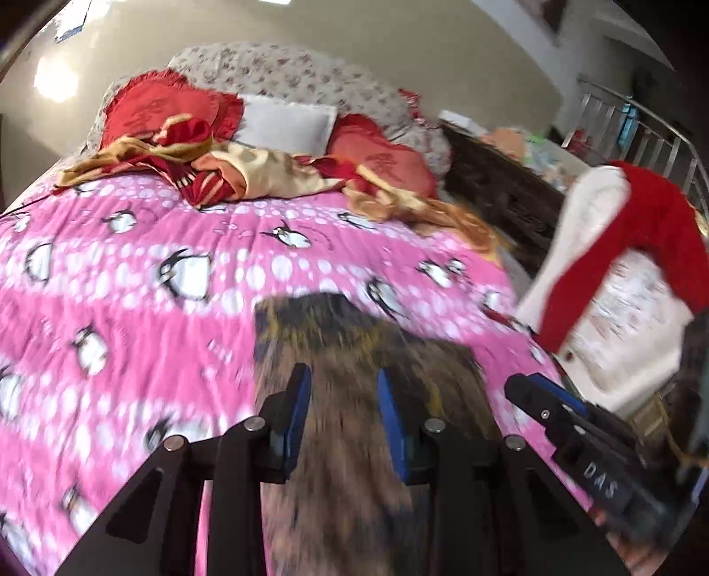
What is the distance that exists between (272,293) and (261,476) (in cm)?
16.4

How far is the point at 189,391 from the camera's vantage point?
0.537 feet

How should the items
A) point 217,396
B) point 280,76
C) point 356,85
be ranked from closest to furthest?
point 217,396 → point 280,76 → point 356,85

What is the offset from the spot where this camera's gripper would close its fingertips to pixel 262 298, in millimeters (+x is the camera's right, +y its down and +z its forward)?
(-64, -38, 81)

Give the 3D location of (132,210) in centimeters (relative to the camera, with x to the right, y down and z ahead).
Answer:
(-22.4, -9.8, 21.2)

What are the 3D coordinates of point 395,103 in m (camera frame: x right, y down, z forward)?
(0.192, -0.723, 0.776)

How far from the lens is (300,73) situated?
2.002 ft

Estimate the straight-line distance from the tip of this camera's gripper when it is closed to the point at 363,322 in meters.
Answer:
0.089

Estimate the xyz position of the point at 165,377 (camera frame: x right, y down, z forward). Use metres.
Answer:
(-0.130, 0.055, 0.162)

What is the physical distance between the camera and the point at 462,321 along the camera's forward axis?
1.016 feet

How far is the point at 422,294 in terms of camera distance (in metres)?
0.297

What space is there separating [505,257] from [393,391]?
847 millimetres

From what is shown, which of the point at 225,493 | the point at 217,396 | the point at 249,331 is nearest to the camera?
the point at 225,493

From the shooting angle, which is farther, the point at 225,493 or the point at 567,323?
the point at 567,323

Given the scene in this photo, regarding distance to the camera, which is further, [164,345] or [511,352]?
[511,352]

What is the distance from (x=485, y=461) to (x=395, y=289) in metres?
0.229

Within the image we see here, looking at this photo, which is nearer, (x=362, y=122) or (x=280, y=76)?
(x=280, y=76)

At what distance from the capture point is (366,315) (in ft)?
0.734

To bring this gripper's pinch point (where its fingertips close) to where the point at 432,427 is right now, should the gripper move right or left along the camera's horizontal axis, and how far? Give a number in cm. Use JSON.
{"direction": "right", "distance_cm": 2.8}

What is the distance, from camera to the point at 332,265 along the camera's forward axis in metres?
0.242

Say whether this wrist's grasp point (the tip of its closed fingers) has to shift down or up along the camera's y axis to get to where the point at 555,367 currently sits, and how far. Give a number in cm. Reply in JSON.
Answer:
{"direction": "down", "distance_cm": 7.2}

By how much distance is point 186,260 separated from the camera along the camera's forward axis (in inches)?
7.95

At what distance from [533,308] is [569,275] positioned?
117 millimetres

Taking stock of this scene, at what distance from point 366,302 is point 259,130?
0.596 meters

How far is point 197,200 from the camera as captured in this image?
26.3cm

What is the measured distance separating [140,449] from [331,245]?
247mm

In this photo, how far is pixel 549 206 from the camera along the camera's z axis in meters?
0.716
